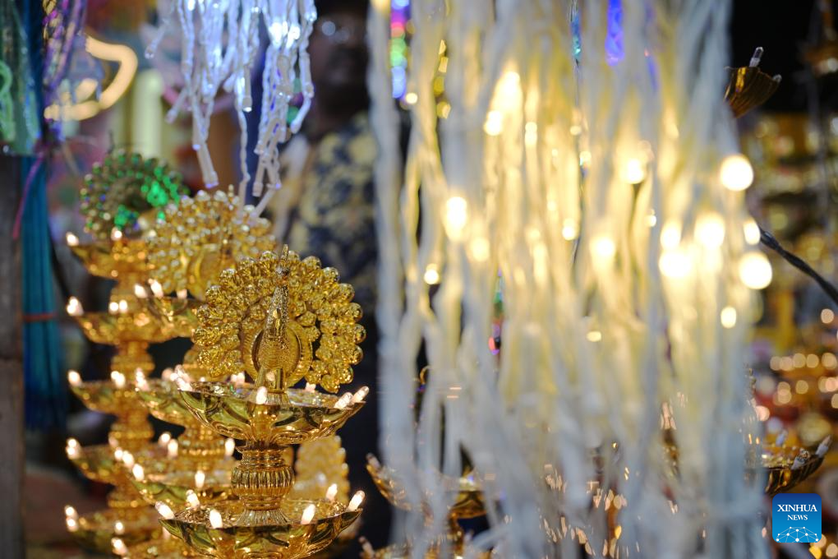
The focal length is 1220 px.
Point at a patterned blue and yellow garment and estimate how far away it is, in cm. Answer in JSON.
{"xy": [333, 204], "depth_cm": 302.2}
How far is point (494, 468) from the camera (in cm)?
157.9
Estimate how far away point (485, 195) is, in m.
1.612
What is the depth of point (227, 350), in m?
1.980
